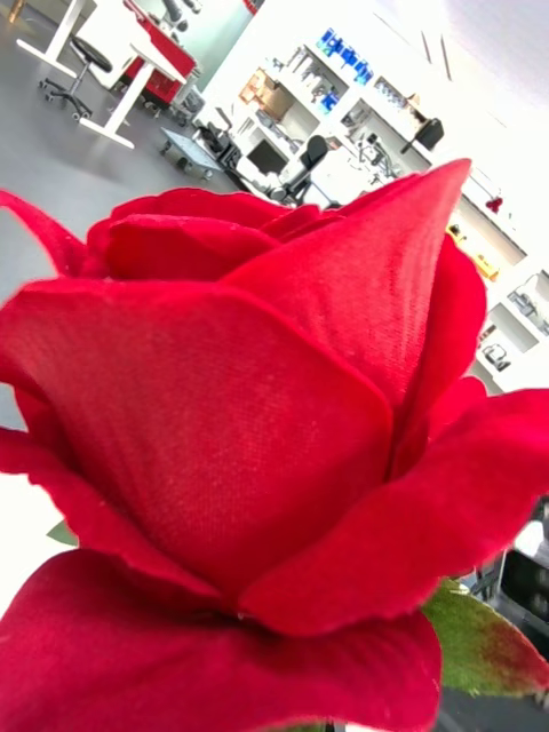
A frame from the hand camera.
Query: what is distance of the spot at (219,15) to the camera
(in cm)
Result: Approximately 548.6 cm
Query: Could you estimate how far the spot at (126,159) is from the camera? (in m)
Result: Approximately 3.862 m
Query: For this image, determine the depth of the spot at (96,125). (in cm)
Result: Approximately 381.6 cm
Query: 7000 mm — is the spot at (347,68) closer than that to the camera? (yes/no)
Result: Yes
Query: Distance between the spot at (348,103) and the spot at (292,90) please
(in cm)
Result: Approximately 78.5 cm
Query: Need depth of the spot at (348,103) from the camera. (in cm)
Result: Approximately 541.7 cm
